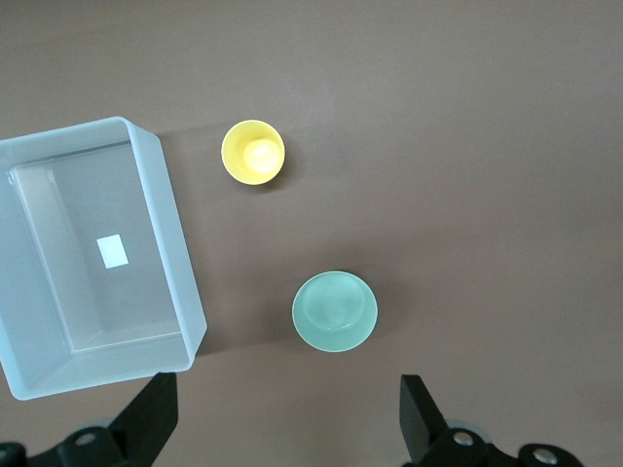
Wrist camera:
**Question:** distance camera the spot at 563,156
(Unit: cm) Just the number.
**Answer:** 53.6

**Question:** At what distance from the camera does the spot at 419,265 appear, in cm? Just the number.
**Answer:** 56.4

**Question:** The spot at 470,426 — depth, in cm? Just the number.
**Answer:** 60.9

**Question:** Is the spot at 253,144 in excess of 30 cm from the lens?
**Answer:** Yes.

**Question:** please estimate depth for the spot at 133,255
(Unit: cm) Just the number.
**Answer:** 56.2

